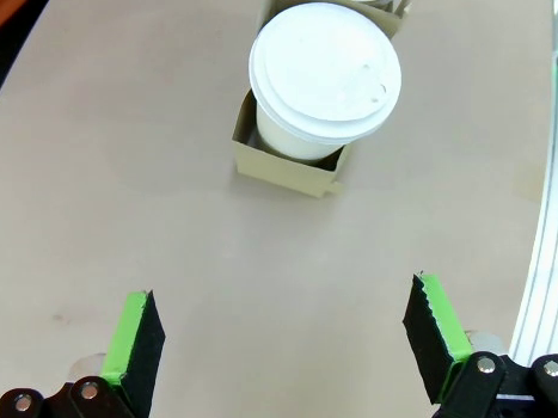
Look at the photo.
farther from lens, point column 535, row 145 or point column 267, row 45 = point column 535, row 145
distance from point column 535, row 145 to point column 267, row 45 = 35.8 cm
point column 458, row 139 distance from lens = 42.3 cm
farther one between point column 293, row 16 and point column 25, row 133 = point column 25, row 133
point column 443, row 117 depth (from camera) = 42.7 cm
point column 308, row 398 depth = 37.2 cm
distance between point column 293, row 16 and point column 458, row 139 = 26.4 cm
